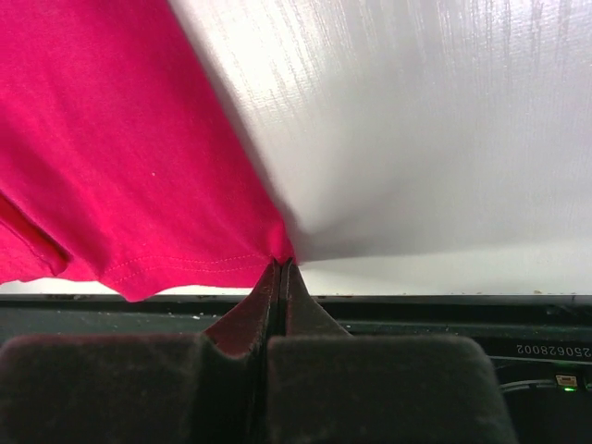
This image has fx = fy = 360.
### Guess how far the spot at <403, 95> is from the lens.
approx. 3.6 inches

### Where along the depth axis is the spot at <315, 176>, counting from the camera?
approx. 4.6 inches

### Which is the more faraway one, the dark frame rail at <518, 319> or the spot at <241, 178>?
the dark frame rail at <518, 319>

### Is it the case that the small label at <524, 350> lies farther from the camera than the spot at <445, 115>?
yes

